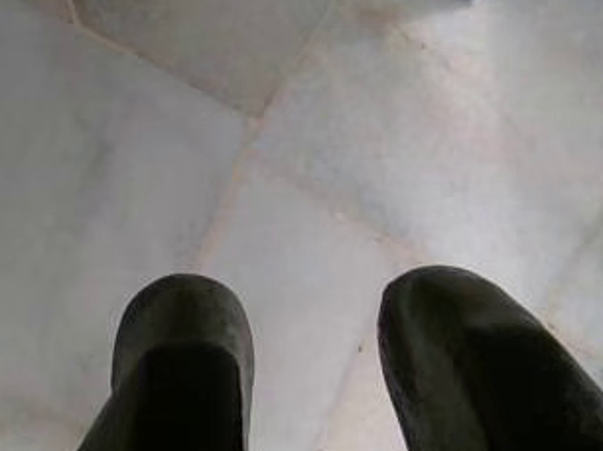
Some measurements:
- How far off is the spot at (308, 270) from whoever took this picture? Roughly is fine. Answer in a sentence.
- Looking through the camera, the spot at (308, 270) is about 650 millimetres away.
- How far off is the grey marble floor at (401, 99) from whoever took this picture? Roughly is fine. Answer in a sentence.
- Looking through the camera, the grey marble floor at (401, 99) is about 670 millimetres away.
- How far off is the spot at (127, 188) from whoever took this picture? Roughly is fine. Answer in a sentence.
- Looking through the camera, the spot at (127, 188) is about 638 millimetres away.
- How far off is the spot at (56, 292) from whoever took this picture? Roughly is fine. Answer in a sentence.
- Looking through the camera, the spot at (56, 292) is about 625 millimetres away.
